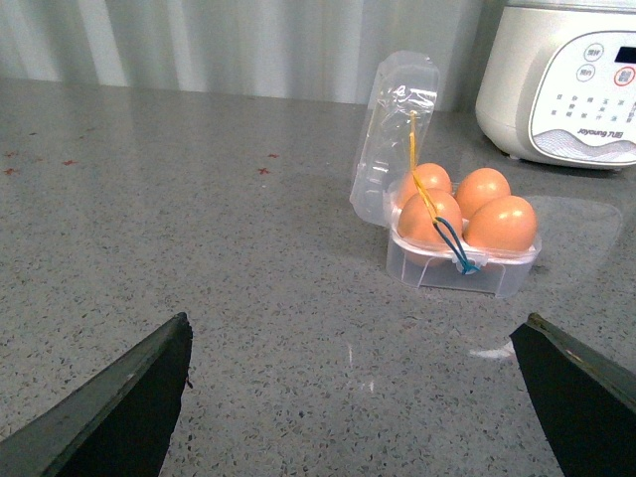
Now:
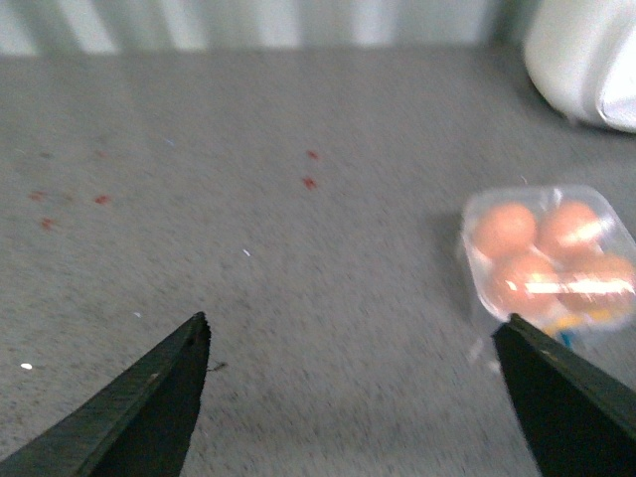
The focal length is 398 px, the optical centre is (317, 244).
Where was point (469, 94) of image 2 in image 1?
[429, 139]
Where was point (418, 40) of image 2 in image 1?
hidden
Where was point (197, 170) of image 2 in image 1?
[165, 155]
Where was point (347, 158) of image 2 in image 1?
[305, 162]
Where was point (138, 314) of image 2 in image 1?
[63, 232]
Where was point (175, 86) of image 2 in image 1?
[170, 110]
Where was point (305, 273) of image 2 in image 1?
[236, 223]
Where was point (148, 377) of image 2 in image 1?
on the gripper
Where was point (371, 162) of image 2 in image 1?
[326, 166]
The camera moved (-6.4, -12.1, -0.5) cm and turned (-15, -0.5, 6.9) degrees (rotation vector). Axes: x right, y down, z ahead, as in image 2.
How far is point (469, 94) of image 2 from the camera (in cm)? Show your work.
Match in image 1: (429, 139)
Lens distortion: small
With the camera's turn undone = (429, 139) rotated by (15, 0.5, -6.9) degrees = (424, 1)
Parallax in y = 1 - 94 = -93 px
Pixels from centre = 1 - 244 = -243 px
Depth = (focal length * move down - pixels from centre * move ahead) / parallax = (398 * (-12.1) - (-243) * (-0.5)) / (-93) = (-4815.8 - 121.5) / (-93) = -4937.3 / (-93) = 53.1 cm
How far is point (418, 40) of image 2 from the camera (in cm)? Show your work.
Match in image 1: hidden, so can't triangulate
Depth by eye ≈ 61.1 cm
